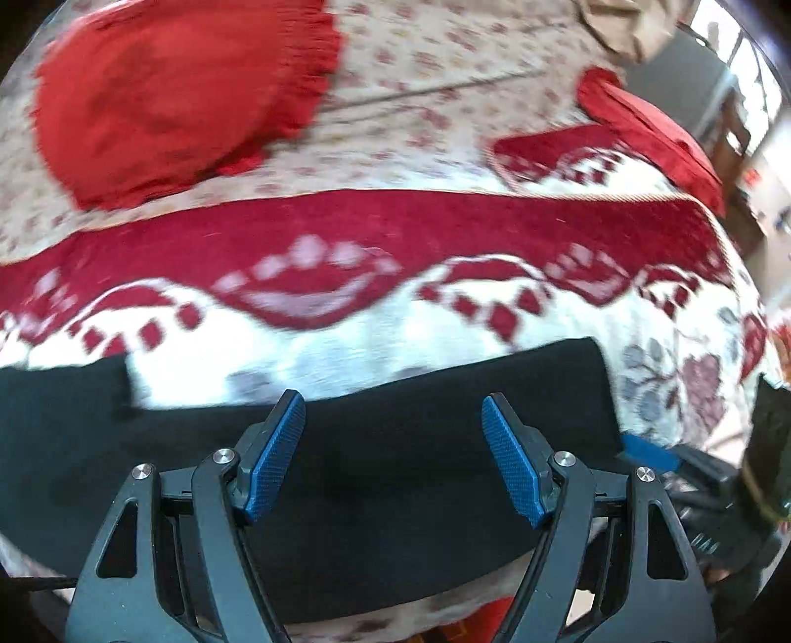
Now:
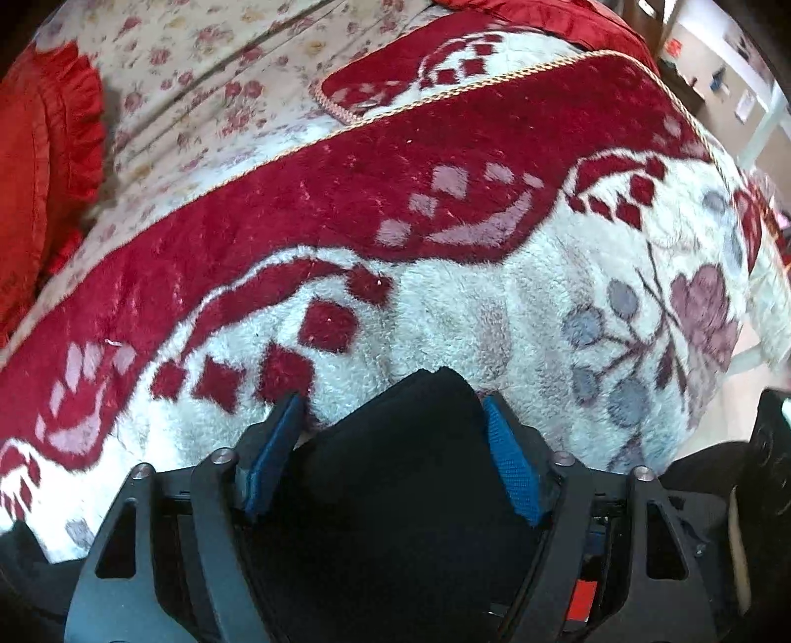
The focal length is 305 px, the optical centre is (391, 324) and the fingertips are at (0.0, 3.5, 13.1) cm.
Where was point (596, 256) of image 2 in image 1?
[644, 322]
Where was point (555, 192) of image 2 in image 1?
[630, 281]
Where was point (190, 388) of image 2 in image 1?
[447, 303]
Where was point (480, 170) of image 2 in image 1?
[596, 254]
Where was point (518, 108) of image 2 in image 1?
[623, 221]
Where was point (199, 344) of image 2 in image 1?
[452, 282]
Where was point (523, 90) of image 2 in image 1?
[629, 210]
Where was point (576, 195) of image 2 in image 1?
[641, 287]
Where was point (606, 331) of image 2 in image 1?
[644, 362]
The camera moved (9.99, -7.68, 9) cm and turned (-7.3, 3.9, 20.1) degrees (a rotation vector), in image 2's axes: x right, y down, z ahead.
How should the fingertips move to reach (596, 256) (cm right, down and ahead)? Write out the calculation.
Match in image 1: (644, 322)
Lens distortion: too large to triangulate
Depth: about 15.5 cm
Right of the camera: about 12.7 cm
Down from the camera: about -4.2 cm
Offset = (right, down, depth) - fingertips = (12.7, -4.2, 15.5) - (0.0, 3.5, 13.1) = (12.7, -7.7, 2.4) cm
Between the fingers? no
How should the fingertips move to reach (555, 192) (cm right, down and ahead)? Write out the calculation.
Match in image 1: (630, 281)
Lens distortion: too large to triangulate
Depth: about 17.4 cm
Right of the camera: about 11.3 cm
Down from the camera: about -9.1 cm
Offset = (right, down, depth) - fingertips = (11.3, -9.1, 17.4) - (0.0, 3.5, 13.1) = (11.3, -12.6, 4.3) cm
Between the fingers? no
